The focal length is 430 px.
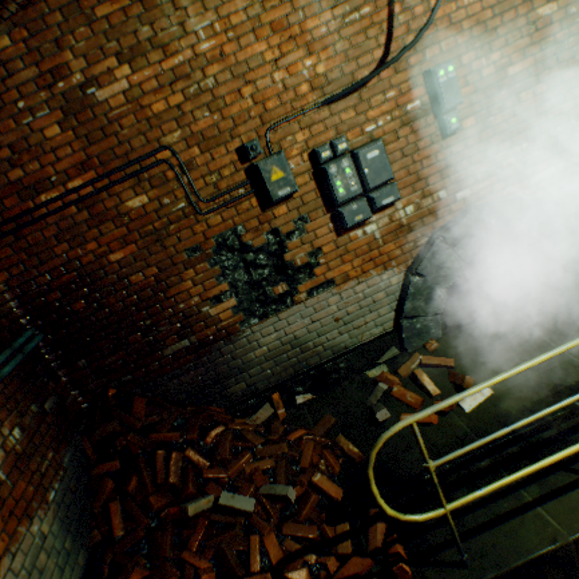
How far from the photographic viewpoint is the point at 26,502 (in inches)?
118

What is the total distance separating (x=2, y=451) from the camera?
300cm

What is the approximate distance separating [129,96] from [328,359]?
3.24 m

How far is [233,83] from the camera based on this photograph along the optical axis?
3888 millimetres

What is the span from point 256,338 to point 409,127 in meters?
2.61

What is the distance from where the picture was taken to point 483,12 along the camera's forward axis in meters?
4.15

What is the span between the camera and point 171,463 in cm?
402

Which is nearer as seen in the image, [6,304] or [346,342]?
[6,304]

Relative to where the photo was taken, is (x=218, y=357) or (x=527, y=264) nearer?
(x=218, y=357)

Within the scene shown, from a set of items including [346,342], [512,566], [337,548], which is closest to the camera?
[512,566]

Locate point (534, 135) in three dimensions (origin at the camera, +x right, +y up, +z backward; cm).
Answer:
(247, 155, -456)

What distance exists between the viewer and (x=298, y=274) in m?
4.46

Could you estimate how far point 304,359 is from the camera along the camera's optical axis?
472cm

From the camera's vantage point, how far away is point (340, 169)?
13.4 ft

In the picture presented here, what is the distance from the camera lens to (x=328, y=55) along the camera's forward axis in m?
3.99

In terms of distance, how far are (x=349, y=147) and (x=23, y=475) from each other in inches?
156

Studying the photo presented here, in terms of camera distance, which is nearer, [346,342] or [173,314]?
[173,314]

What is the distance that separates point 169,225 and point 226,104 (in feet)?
3.99

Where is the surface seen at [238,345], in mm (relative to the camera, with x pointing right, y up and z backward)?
(-555, -610, -4537)

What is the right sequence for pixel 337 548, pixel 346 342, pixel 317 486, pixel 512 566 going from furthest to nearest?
1. pixel 346 342
2. pixel 317 486
3. pixel 337 548
4. pixel 512 566

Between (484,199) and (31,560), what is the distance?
5084 millimetres

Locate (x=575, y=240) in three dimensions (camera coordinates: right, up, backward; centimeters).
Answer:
(302, 51, -474)

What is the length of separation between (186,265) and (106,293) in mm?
835
